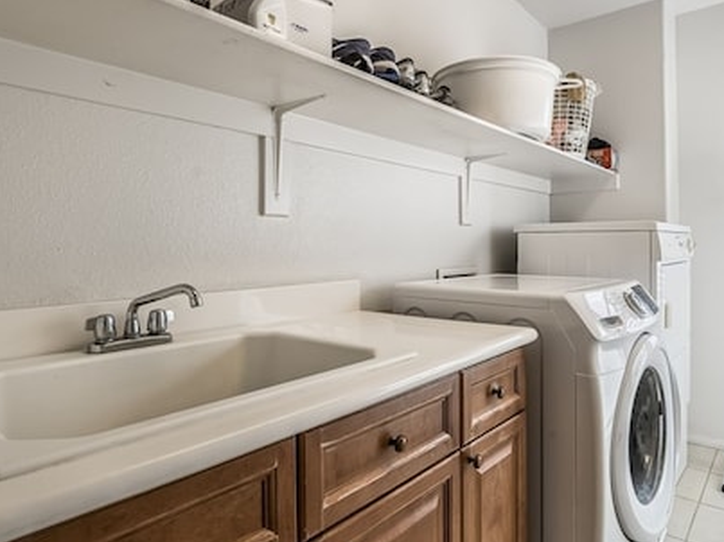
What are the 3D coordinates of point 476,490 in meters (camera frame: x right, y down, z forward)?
(0.27, 0.49, 1.10)

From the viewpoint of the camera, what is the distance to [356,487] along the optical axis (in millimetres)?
837

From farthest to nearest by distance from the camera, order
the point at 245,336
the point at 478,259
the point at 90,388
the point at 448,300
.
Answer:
the point at 478,259 > the point at 448,300 > the point at 245,336 > the point at 90,388

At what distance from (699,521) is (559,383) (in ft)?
4.59

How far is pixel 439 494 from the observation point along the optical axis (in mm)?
1011

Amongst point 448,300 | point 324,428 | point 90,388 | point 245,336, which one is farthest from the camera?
point 448,300

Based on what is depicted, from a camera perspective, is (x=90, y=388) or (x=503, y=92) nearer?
(x=90, y=388)

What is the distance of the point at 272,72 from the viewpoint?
3.65 feet

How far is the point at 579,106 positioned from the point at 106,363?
1983 millimetres

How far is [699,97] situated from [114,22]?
299 centimetres

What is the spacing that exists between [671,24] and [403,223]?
202 centimetres

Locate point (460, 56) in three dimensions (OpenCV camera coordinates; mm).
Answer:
(460, -989, 2111)

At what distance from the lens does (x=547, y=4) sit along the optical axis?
7.96 feet

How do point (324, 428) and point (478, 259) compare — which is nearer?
point (324, 428)

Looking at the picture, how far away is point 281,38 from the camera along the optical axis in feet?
3.17

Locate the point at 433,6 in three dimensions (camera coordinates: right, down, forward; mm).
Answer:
(313, -1135, 1963)

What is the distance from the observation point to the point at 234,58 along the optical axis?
104cm

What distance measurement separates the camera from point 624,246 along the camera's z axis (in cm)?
194

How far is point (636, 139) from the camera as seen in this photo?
236 centimetres

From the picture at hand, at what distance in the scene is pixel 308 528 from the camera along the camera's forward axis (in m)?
0.77

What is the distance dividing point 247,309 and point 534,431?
866mm

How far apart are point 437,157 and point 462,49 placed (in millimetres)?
626

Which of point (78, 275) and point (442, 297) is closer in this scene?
point (78, 275)
